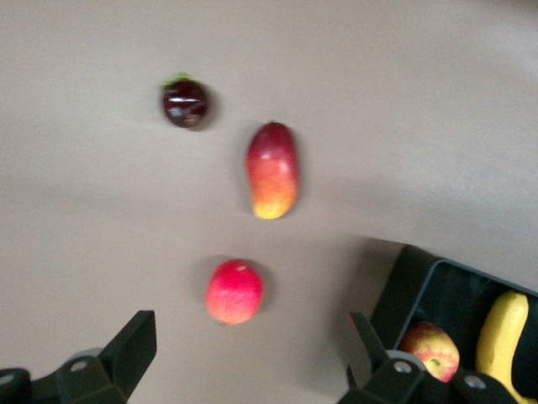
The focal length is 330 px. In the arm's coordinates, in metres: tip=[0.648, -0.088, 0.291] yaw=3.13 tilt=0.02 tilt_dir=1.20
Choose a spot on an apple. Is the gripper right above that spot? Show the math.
Apple: at (424, 340)
Going straight down, the gripper lands at: (266, 227)
Error right in the picture ~ 0.204 m
Error up in the picture ~ -0.144 m
Picture right, in the arm's axes = (cos(yaw), sin(yaw)) = (cos(3.13), sin(3.13)) = (-1.000, 0.012)
Picture up, in the arm's axes = (-sin(yaw), cos(yaw)) = (-0.012, -1.000)
Move = error right * picture right + error up * picture up = 0.204 * (-1.000, 0.012) + (-0.144) * (-0.012, -1.000) = (-0.202, 0.146) m
Target = tip + move = (0.648, -0.088) + (-0.202, 0.146) = (0.446, 0.058) m
Distance to move = sqrt((-0.202)**2 + 0.146**2) = 0.249 m
Lined up (within 0.02 m)? 0.249 >= 0.02, so no
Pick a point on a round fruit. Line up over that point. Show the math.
Round fruit: at (234, 296)
Going straight down, the gripper lands at: (266, 227)
Error right in the picture ~ -0.039 m
Error up in the picture ~ -0.075 m
Picture right, in the arm's axes = (cos(yaw), sin(yaw)) = (cos(3.13), sin(3.13)) = (-1.000, 0.012)
Picture up, in the arm's axes = (-sin(yaw), cos(yaw)) = (-0.012, -1.000)
Move = error right * picture right + error up * picture up = -0.039 * (-1.000, 0.012) + (-0.075) * (-0.012, -1.000) = (0.040, 0.075) m
Target = tip + move = (0.648, -0.088) + (0.040, 0.075) = (0.688, -0.013) m
Distance to move = sqrt(0.040**2 + 0.075**2) = 0.085 m
Lined up before the move (within 0.02 m)? 0.085 >= 0.02, so no
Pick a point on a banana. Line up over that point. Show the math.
Banana: at (505, 321)
Going straight down, the gripper lands at: (266, 227)
Error right in the picture ~ 0.322 m
Error up in the picture ~ -0.130 m
Picture right, in the arm's axes = (cos(yaw), sin(yaw)) = (cos(3.13), sin(3.13)) = (-1.000, 0.012)
Picture up, in the arm's axes = (-sin(yaw), cos(yaw)) = (-0.012, -1.000)
Move = error right * picture right + error up * picture up = 0.322 * (-1.000, 0.012) + (-0.130) * (-0.012, -1.000) = (-0.320, 0.134) m
Target = tip + move = (0.648, -0.088) + (-0.320, 0.134) = (0.328, 0.046) m
Distance to move = sqrt((-0.320)**2 + 0.134**2) = 0.347 m
Lined up before the move (within 0.02 m)? 0.347 >= 0.02, so no
